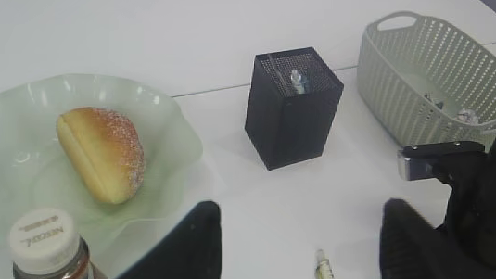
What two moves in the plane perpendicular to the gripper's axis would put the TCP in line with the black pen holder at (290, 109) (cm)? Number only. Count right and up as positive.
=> [-0.7, -8.6]
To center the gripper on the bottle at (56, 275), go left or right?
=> left
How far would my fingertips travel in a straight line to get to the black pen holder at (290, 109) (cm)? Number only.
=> 33.0
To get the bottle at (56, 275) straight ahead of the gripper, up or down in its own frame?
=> down
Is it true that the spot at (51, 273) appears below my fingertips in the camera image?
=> yes
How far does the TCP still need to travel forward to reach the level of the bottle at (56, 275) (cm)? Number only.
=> 9.3
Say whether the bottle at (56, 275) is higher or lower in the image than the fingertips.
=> lower
